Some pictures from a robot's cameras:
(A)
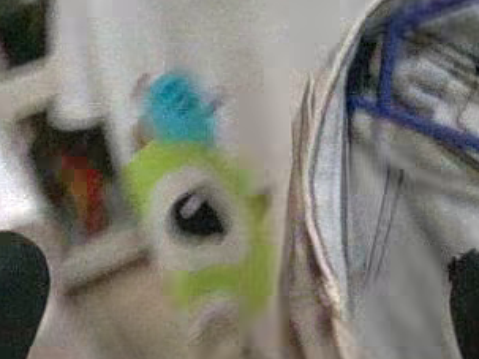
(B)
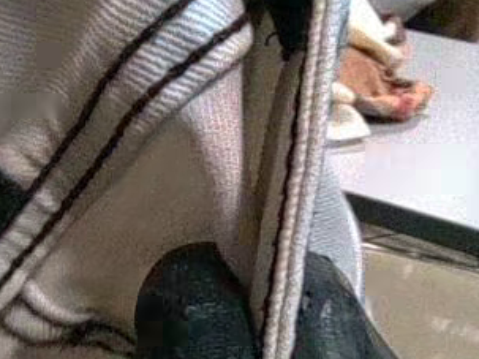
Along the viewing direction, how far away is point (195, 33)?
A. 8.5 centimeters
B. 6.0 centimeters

A.

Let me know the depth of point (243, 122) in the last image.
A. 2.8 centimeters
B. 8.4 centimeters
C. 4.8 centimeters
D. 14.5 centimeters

B.

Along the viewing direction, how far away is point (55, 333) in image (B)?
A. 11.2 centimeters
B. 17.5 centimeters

A.

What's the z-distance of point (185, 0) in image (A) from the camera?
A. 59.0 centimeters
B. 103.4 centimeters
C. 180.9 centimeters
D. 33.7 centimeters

A.

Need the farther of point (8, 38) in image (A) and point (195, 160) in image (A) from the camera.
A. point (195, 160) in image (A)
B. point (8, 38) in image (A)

B.

